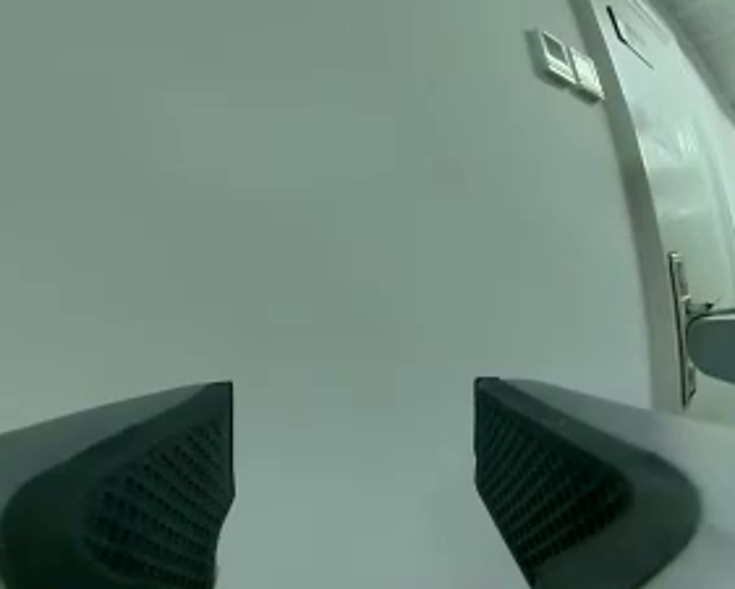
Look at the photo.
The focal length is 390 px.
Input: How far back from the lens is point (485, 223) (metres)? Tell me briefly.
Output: 0.402 m.
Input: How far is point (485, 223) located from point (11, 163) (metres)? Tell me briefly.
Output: Roughly 0.405 m in a straight line.
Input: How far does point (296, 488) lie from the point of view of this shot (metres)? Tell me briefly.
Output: Close to 0.268 m.
